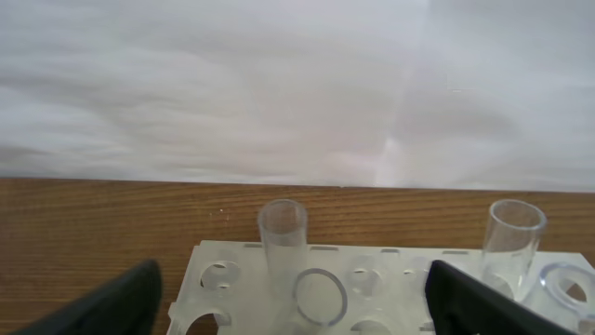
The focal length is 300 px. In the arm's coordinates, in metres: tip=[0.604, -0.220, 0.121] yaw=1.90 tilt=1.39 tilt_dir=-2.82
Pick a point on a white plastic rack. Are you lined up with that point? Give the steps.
White plastic rack: at (372, 274)
Spot straight below the gripper: (289, 325)
Offset right in the picture ≈ 0.034 m
Offset up in the picture ≈ 0.023 m
Picture right, in the arm's axes = (cos(yaw), sin(yaw)) = (cos(1.90), sin(1.90)) = (-0.323, 0.946)
Picture up, in the arm's axes = (-sin(yaw), cos(yaw)) = (-0.946, -0.323)
Move = offset right × picture right + offset up × picture up = 0.034 × (-0.323, 0.946) + 0.023 × (-0.946, -0.323) = (-0.033, 0.025) m
New position = tip + move = (0.604, -0.220) + (-0.033, 0.025) = (0.571, -0.195) m
Distance to move = √((-0.033)² + 0.025²) = 0.041 m
Lined up (within 0.02 m)? 0.041 ≥ 0.02, so no
